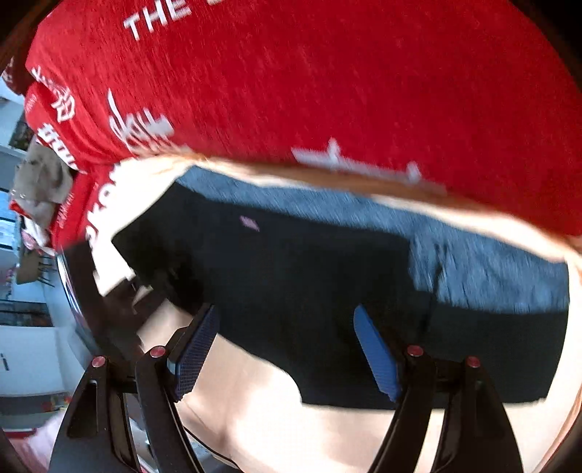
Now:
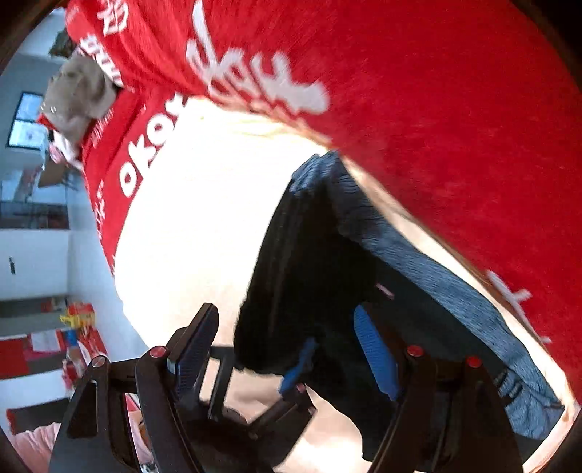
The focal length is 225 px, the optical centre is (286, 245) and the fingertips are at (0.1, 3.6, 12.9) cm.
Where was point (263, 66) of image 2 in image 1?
[143, 118]
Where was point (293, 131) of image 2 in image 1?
[183, 158]
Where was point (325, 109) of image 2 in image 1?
[172, 129]
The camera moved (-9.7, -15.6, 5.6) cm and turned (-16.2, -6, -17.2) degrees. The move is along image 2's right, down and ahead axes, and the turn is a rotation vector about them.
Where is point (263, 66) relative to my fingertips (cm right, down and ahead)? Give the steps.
Match in image 1: (143, 118)
Lens distortion: too large to triangulate
Estimated depth ~ 13.0 cm
Right of the camera ~ -1.7 cm
Down from the camera ~ -13.6 cm
From the fingertips = (right, down, depth) - fingertips = (-1.7, -13.6, 13.0) - (0.1, 3.6, 12.9) = (-1.8, -17.2, 0.1) cm
Between the fingers? no
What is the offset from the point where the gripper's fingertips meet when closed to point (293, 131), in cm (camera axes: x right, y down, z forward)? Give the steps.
Match in image 1: (183, 158)
Lens distortion: too large to triangulate
Estimated depth ~ 24.5 cm
Right of the camera ~ 0.8 cm
Down from the camera ~ -13.7 cm
From the fingertips = (right, down, depth) - fingertips = (0.8, -13.7, 24.5) - (0.1, 3.6, 12.9) = (0.7, -17.3, 11.6) cm
Between the fingers? no
